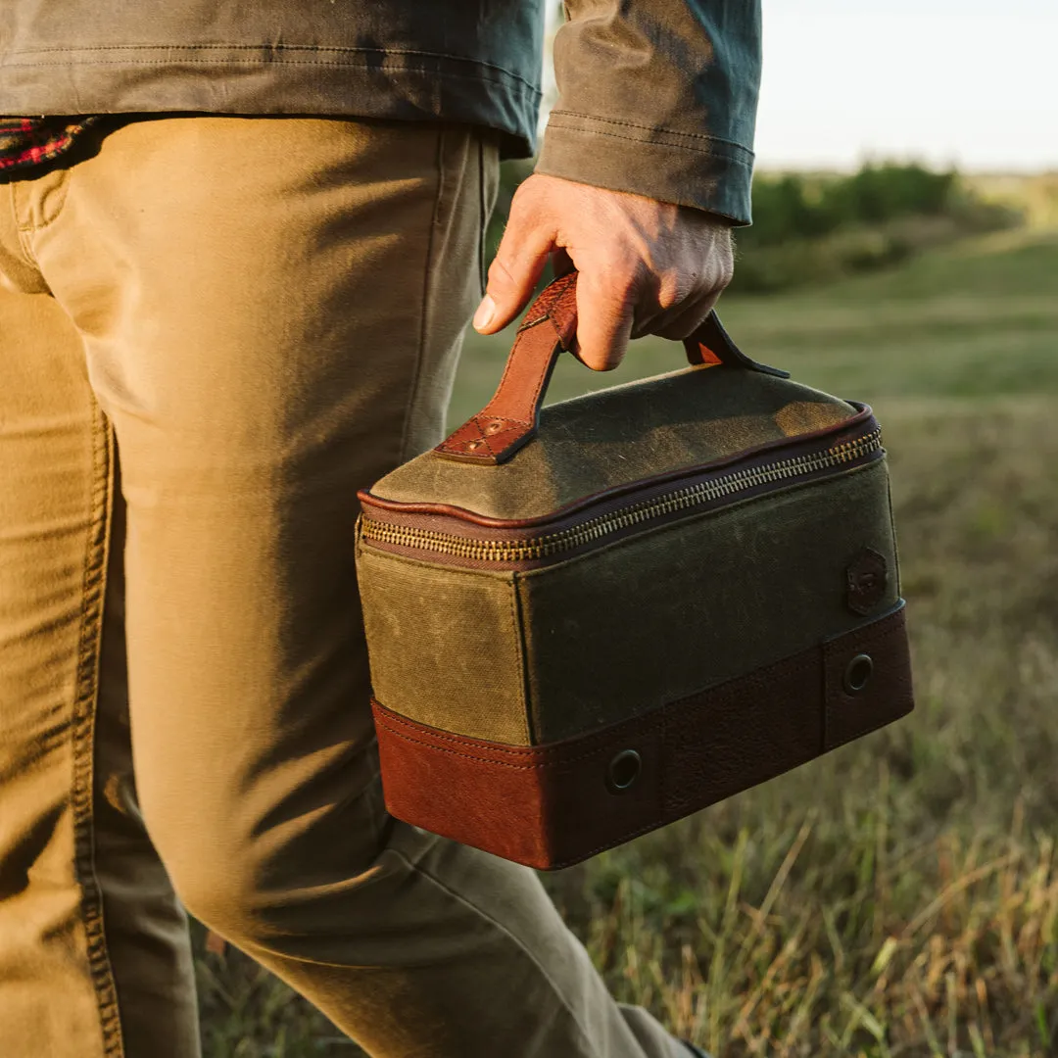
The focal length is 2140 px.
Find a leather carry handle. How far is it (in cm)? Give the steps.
Location: (539, 367)
Edges: (434, 450), (716, 316)
Apparent size = sqrt((716 - 434)^2 + (450 - 316)^2) = 312 px
Physical size ≈ 17.5 cm
Distance = focal length * physical size / apparent size = 2140 * 17.5 / 312 = 120.0 cm
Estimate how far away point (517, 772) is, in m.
1.155
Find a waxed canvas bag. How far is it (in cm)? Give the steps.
Location: (627, 597)
Edges: (378, 732), (882, 461)
Apparent size = sqrt((882 - 378)^2 + (732 - 461)^2) = 572 px
Physical size ≈ 32.0 cm
Distance = focal length * physical size / apparent size = 2140 * 32.0 / 572 = 119.7 cm
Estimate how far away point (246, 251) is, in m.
1.173
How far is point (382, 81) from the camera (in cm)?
117.6
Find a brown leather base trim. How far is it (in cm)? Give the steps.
Location: (664, 748)
Edges: (389, 811), (910, 685)
Apparent size = sqrt((910 - 389)^2 + (811 - 685)^2) = 536 px
Physical size ≈ 30.3 cm
Distance = focal length * physical size / apparent size = 2140 * 30.3 / 536 = 121.0 cm
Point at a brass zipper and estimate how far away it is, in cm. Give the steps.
Location: (623, 513)
Edges: (365, 539), (877, 450)
Apparent size = sqrt((877 - 365)^2 + (539 - 450)^2) = 520 px
Physical size ≈ 28.5 cm
Distance = focal length * physical size / apparent size = 2140 * 28.5 / 520 = 117.3 cm
